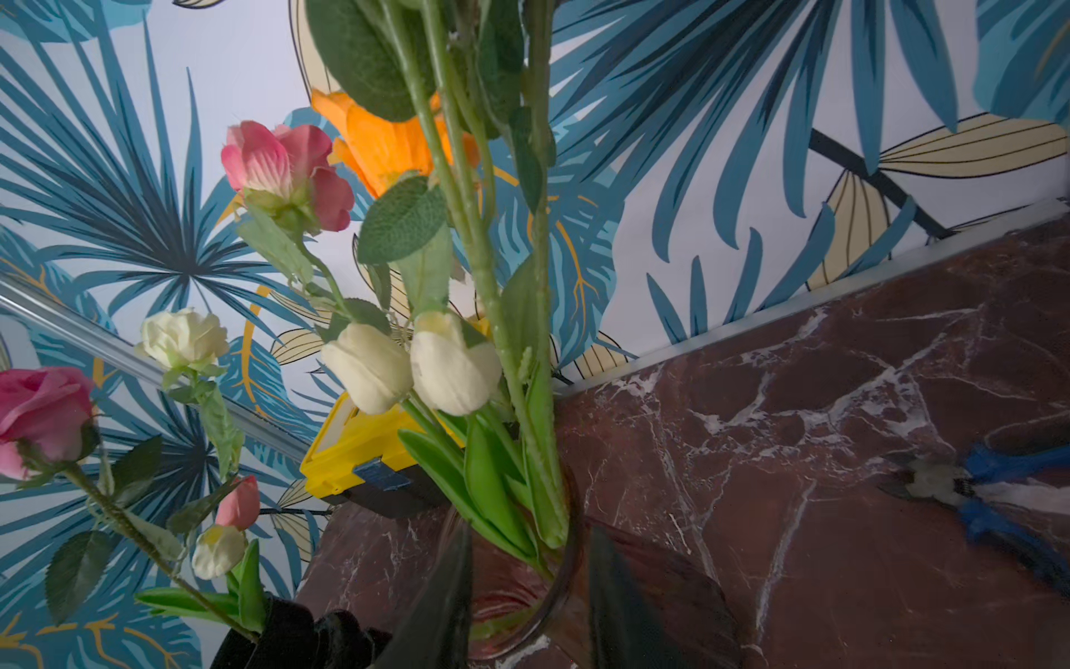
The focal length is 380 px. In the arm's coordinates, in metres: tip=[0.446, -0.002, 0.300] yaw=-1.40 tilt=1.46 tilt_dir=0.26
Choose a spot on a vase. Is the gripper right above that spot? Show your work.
Vase: at (302, 642)
Going straight down, the gripper lands: below the image
Gap right in the image: about -0.407 m
Gap up in the image: about 0.094 m
Image right, in the arm's axes = (cos(yaw), sin(yaw)) = (cos(-1.40), sin(-1.40)) = (0.170, -0.985)
Image up, in the arm's axes = (-sin(yaw), cos(yaw)) = (0.985, 0.170)
Move = gap right * image right + gap up * image up = -0.407 * (0.170, -0.985) + 0.094 * (0.985, 0.170) = (0.023, 0.417) m
Target = tip + move = (0.446, -0.002) + (0.023, 0.417) = (0.469, 0.415) m
Distance to move = sqrt(0.023^2 + 0.417^2) = 0.418 m
Lined up (within 0.02 m)? 0.418 >= 0.02, so no
